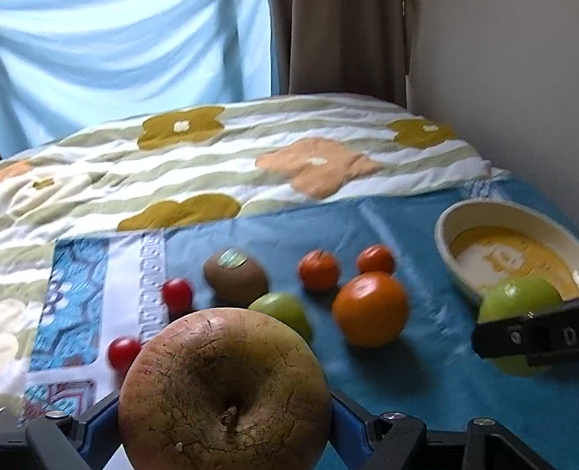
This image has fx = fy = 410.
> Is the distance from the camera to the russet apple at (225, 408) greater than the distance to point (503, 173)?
No.
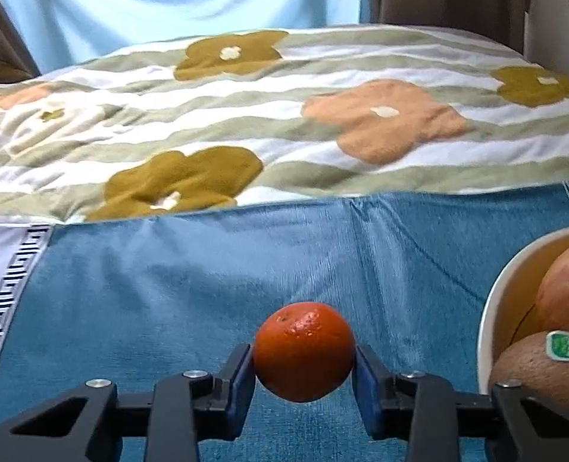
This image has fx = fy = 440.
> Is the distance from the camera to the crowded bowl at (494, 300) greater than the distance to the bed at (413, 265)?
No.
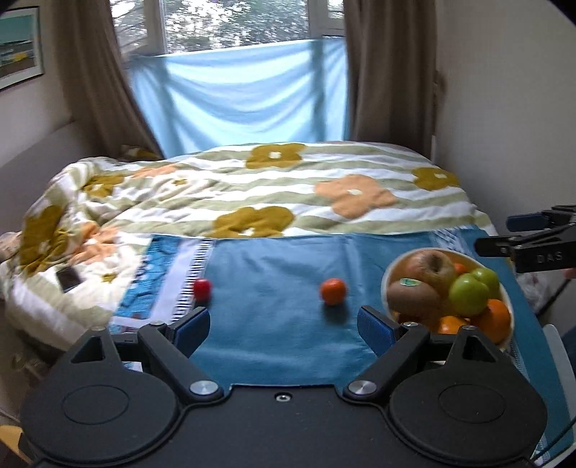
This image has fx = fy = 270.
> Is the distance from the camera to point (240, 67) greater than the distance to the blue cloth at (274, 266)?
Yes.
